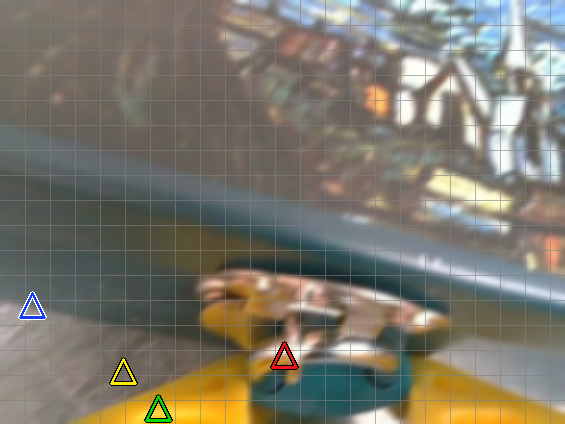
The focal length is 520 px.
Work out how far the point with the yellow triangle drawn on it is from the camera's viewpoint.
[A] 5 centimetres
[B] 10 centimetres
[B] 10 centimetres
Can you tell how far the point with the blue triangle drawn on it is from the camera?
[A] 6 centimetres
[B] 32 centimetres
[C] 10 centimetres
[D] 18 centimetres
[C] 10 centimetres
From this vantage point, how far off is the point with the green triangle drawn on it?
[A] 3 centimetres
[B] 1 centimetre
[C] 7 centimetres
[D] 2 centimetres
[C] 7 centimetres
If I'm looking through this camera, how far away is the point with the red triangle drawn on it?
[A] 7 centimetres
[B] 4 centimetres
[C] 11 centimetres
[A] 7 centimetres
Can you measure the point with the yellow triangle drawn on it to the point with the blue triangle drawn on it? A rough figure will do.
2 centimetres
